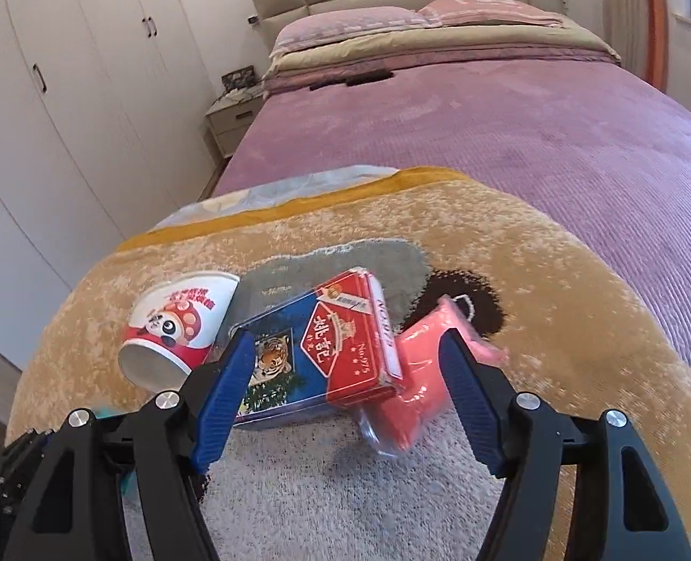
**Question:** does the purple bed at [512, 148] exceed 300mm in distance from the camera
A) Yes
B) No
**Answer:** A

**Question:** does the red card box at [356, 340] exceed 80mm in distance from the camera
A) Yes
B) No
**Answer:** A

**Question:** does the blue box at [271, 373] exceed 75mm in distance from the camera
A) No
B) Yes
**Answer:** B

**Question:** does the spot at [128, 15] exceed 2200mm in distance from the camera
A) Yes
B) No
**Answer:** B

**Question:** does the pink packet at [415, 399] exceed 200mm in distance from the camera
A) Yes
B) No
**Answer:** B

